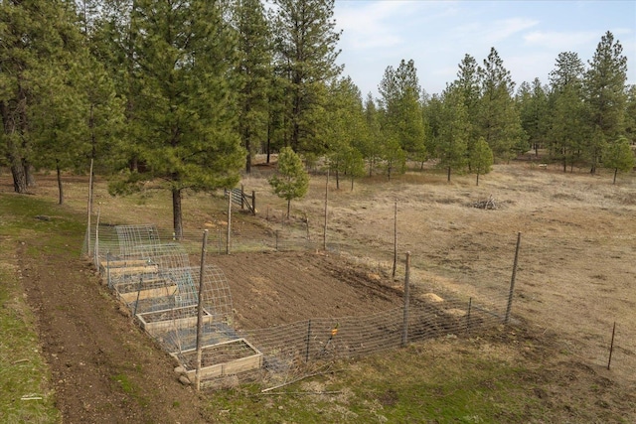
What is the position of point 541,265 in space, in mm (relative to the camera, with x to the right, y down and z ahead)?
(11375, 2736, 21578)

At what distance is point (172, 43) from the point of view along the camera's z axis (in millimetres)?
19016

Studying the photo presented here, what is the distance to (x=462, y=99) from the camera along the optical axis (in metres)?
50.7

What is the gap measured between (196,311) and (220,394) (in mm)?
3877

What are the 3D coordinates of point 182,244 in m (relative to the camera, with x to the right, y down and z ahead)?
(-6.30, 1.52, 19.66)

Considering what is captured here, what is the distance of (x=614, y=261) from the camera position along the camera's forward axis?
22.2 meters

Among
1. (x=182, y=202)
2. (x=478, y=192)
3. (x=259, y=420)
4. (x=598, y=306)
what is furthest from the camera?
(x=478, y=192)

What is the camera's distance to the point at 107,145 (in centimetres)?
2184

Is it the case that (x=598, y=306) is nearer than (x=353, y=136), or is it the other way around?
(x=598, y=306)

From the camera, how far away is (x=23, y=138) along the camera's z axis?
24.2 metres

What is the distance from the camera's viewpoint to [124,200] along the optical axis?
28.8 m

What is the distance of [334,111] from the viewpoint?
144 ft

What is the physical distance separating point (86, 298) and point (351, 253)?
1293 centimetres

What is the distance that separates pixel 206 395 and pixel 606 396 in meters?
9.10

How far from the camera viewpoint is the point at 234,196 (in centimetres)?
3166

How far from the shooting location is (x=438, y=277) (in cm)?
1908

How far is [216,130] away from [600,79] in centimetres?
5475

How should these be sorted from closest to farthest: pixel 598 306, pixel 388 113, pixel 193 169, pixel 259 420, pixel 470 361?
pixel 259 420, pixel 470 361, pixel 598 306, pixel 193 169, pixel 388 113

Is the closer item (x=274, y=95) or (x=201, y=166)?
(x=201, y=166)

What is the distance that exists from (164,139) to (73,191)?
45.3 feet

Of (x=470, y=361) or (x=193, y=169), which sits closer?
(x=470, y=361)

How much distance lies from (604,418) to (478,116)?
51489mm

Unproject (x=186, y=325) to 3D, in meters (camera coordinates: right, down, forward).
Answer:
(-3.61, 3.11, 11.62)
